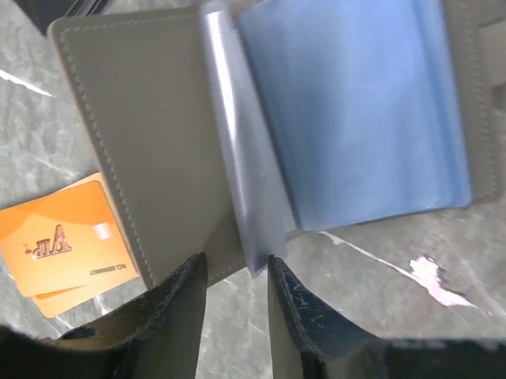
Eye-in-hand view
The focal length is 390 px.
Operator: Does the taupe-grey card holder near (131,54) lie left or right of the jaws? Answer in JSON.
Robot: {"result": "left"}
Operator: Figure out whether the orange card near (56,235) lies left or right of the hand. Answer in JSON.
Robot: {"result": "left"}
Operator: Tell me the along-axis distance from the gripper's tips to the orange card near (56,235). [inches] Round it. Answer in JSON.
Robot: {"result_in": 2}
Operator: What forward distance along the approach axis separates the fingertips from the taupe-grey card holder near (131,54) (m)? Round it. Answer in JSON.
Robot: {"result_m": 0.04}
